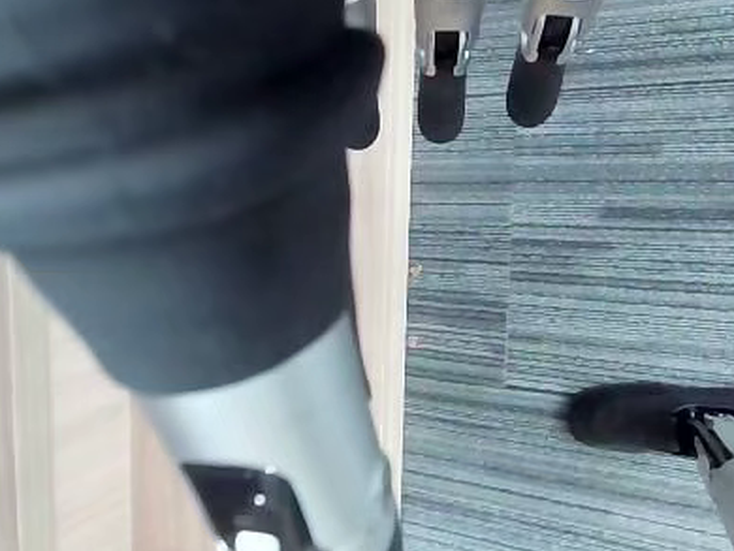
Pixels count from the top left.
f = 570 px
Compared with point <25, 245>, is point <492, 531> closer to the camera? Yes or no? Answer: no
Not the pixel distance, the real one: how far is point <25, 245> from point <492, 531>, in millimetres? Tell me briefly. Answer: The distance from point <25, 245> to point <492, 531> is 668 millimetres.
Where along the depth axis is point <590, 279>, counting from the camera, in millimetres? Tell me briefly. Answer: The photo places point <590, 279> at a depth of 568 millimetres.
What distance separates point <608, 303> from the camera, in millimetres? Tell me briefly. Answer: The range from the camera to point <608, 303> is 564 millimetres.
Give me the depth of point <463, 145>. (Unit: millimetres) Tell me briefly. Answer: Along the camera's viewing axis, point <463, 145> is 605 millimetres out.
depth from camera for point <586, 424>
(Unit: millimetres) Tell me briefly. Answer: The depth at point <586, 424> is 570 millimetres.
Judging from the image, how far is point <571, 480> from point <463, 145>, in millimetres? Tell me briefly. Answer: The straight-line distance between point <571, 480> and point <463, 145> is 370 millimetres.
